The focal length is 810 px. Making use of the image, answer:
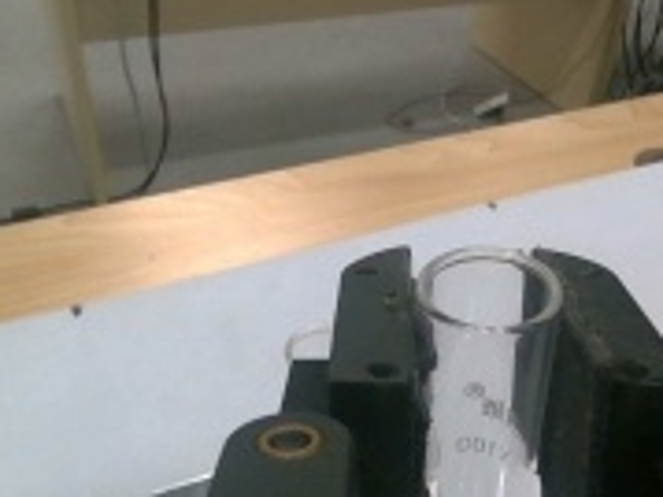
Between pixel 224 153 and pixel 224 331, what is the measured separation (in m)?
1.508

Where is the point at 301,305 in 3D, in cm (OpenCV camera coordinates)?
(-1.2, 2.4, 33.3)

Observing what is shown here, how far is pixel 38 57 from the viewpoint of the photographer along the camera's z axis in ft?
7.400

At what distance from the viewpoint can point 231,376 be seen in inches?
11.75

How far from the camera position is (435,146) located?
0.493m

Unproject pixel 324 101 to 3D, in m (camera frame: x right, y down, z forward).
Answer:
(-0.013, -0.358, 2.030)

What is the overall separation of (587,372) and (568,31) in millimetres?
1979

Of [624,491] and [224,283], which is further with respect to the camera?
[224,283]

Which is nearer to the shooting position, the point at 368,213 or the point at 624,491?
the point at 624,491

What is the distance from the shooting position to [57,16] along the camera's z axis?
1446mm

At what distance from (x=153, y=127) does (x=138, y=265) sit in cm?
150.2

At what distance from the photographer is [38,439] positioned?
0.273 m

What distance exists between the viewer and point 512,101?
2048 mm

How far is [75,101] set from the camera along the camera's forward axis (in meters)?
1.549

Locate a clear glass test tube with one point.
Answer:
(479, 420)

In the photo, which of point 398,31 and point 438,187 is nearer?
point 438,187

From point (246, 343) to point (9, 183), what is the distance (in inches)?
60.94

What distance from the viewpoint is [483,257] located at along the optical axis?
3.87 inches
